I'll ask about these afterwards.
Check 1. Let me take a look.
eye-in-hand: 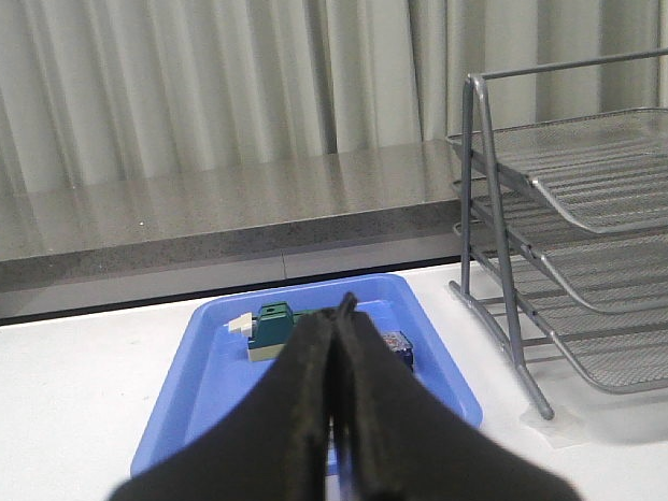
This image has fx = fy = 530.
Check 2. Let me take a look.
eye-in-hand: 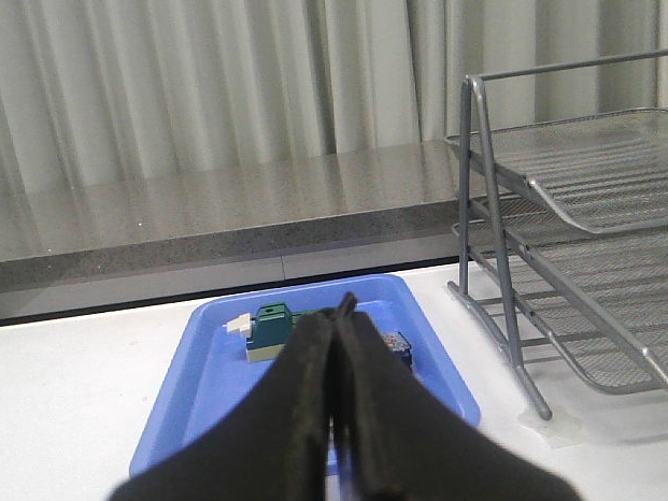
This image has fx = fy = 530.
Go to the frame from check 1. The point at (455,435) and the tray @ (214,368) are 52.6 cm apart.
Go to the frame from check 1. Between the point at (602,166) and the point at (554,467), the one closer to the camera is the point at (554,467).
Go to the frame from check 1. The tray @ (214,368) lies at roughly 56.9 cm from the camera.
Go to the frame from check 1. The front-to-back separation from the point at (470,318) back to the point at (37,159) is 65.7 cm.
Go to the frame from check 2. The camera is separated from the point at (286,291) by 66.7 cm.
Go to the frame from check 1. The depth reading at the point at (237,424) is 7.7 cm.
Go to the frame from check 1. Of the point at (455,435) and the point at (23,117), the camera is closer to the point at (455,435).
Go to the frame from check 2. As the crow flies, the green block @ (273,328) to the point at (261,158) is 85.4 cm.
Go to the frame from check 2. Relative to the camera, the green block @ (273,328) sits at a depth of 55.9 cm.
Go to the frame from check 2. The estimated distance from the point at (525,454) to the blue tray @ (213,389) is 29.1 cm.
